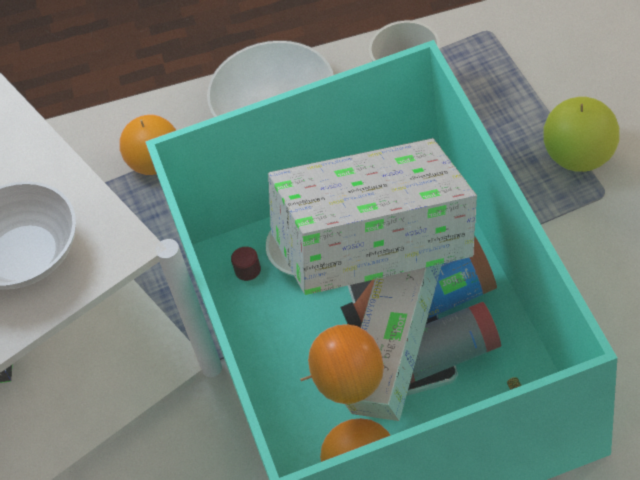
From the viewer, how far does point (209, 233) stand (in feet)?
4.914

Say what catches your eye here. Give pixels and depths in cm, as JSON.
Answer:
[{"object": "cylinder", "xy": [245, 263], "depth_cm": 144.7}]

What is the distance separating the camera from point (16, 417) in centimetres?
140.0

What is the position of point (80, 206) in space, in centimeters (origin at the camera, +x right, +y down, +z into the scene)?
(-21.8, -3.0, 129.3)

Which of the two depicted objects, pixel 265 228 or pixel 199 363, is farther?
pixel 265 228

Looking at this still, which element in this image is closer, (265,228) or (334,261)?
(334,261)

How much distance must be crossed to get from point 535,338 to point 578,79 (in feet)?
1.130

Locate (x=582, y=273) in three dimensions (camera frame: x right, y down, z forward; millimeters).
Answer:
(263, 34, 1422)

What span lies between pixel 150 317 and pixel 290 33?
134.0cm

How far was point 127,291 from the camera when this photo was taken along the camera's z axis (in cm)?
147.3

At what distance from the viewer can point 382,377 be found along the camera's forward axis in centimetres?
123.9

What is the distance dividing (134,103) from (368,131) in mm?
324

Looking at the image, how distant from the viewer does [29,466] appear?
4.479 ft

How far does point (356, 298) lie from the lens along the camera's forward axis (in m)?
1.424

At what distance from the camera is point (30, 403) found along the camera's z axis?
140.7 cm

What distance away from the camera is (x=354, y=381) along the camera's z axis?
3.979 feet

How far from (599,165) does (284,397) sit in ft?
1.331

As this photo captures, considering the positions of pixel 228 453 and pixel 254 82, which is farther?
pixel 254 82
